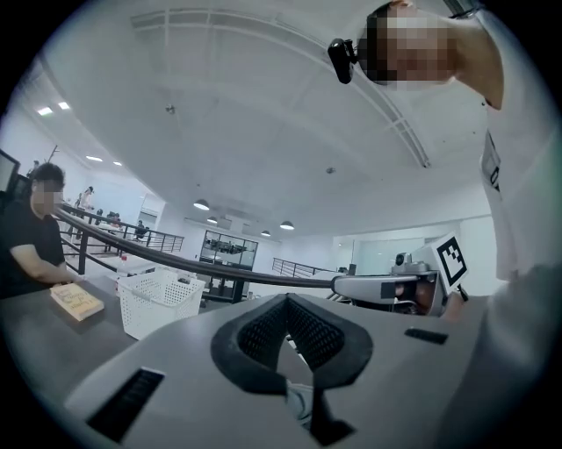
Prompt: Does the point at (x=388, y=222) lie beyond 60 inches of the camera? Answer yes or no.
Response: Yes.

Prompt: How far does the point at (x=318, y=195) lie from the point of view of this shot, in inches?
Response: 168.5

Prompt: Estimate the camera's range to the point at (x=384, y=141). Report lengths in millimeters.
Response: 1921

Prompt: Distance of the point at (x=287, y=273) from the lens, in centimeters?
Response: 582.2

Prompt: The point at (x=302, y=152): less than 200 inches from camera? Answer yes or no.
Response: Yes.

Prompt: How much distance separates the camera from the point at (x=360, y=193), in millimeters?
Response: 3365

